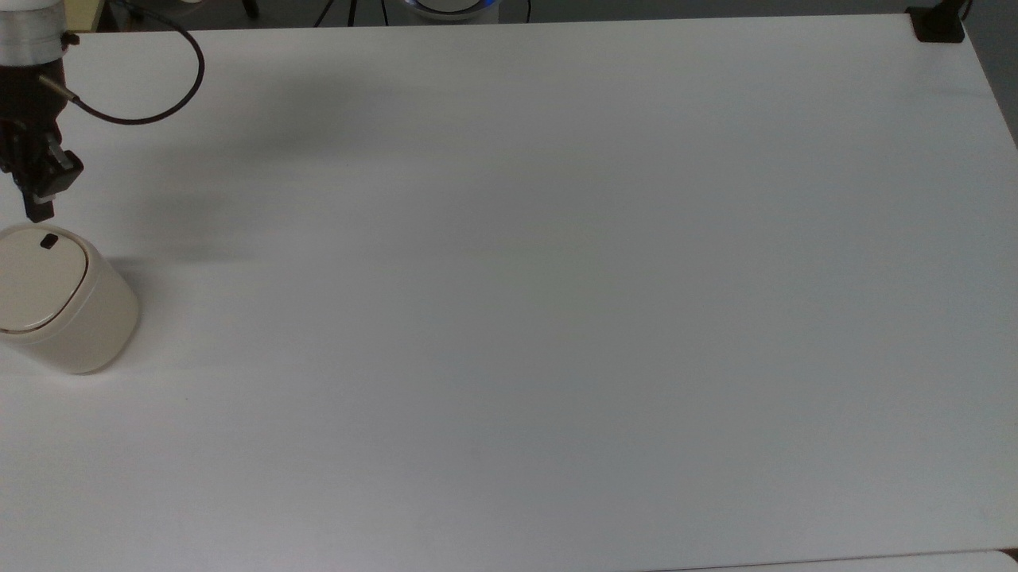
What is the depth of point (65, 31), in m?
0.614
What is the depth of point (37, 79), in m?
0.618
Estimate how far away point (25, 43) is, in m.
0.581
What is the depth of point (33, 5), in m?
0.573
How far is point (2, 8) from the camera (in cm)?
55.8
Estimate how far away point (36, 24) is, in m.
0.579
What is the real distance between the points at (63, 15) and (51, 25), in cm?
1.9
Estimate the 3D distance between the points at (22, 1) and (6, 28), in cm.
2.5
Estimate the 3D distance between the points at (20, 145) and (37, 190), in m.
0.046
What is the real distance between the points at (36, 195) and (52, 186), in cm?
4.7
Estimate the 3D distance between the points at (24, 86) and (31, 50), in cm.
3.6
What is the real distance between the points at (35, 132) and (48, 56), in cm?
7.5
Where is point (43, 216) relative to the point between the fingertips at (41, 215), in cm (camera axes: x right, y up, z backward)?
1.1, -0.2, 1.4
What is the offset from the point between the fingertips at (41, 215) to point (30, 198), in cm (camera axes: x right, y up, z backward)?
0.8, 1.4, 2.8
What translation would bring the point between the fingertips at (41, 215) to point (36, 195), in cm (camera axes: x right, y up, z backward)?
1.4, 1.7, 2.8
